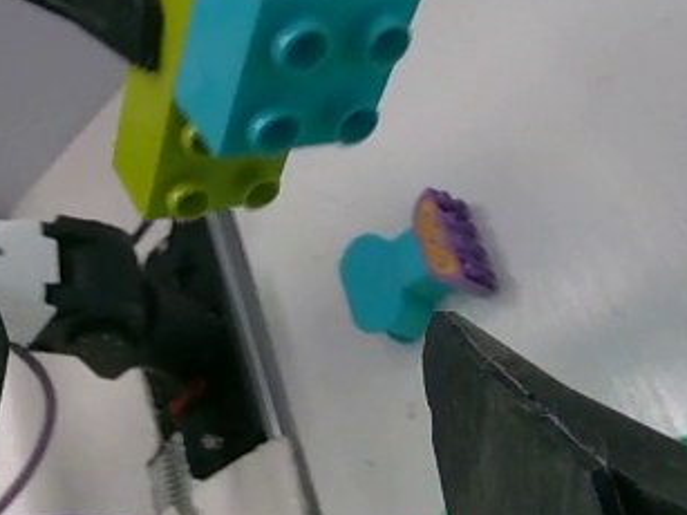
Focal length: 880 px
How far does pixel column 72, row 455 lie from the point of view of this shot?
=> Around 735 mm.
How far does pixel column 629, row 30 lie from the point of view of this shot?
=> Around 489 mm.
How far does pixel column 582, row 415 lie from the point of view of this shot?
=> Around 100 mm.
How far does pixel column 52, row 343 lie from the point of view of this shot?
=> Around 538 mm.
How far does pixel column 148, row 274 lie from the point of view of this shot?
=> Around 702 mm.
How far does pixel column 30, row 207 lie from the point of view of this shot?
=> Around 887 mm.
